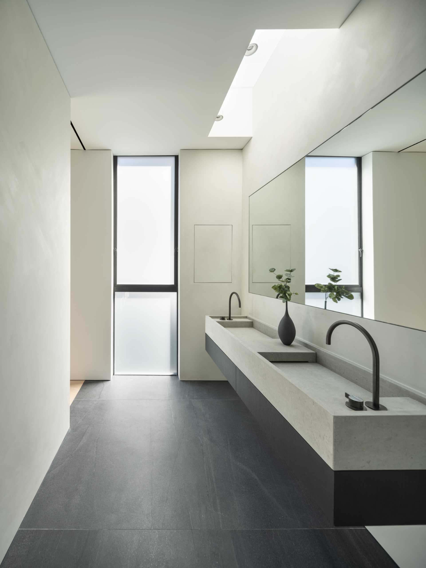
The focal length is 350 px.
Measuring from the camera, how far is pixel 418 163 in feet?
4.36

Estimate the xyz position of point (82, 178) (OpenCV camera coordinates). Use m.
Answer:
(-1.59, -1.28, 4.27)

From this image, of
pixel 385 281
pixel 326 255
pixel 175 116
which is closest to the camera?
pixel 385 281

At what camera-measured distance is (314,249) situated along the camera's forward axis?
221 cm

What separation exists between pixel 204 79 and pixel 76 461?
9.68 ft

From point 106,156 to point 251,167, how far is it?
1.79 meters

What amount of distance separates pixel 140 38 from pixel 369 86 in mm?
1432

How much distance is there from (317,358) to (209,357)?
2.24 meters

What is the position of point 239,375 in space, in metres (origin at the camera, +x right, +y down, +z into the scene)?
(0.20, 0.67, 2.58)

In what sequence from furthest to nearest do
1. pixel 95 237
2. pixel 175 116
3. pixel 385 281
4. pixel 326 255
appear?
pixel 95 237 > pixel 175 116 > pixel 326 255 > pixel 385 281

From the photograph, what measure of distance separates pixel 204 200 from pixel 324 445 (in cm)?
349

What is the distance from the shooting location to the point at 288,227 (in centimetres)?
265

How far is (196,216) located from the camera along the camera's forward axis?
170 inches

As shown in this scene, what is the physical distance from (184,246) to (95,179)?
53.2 inches

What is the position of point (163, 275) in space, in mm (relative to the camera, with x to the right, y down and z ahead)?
(-647, -111, 4559)

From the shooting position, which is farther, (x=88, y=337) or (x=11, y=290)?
(x=88, y=337)

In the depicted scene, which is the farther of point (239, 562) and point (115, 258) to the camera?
point (115, 258)

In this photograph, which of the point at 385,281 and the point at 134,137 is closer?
the point at 385,281

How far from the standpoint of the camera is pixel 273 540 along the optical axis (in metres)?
1.74

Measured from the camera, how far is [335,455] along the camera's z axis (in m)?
1.19

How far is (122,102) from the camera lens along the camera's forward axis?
3.03 metres

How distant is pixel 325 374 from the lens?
202 centimetres

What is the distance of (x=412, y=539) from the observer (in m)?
1.50
